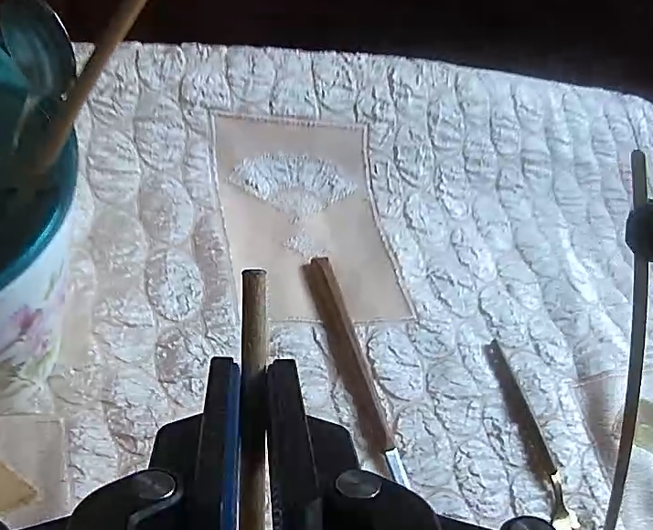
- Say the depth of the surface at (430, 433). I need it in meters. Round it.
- about 0.28 meters
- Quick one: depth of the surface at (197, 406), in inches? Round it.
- about 10 inches
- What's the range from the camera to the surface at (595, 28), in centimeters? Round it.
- about 87 centimeters
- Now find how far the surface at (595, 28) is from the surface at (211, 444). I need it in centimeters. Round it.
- about 103 centimeters
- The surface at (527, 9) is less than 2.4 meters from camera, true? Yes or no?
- yes
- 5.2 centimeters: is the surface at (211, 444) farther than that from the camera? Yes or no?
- yes
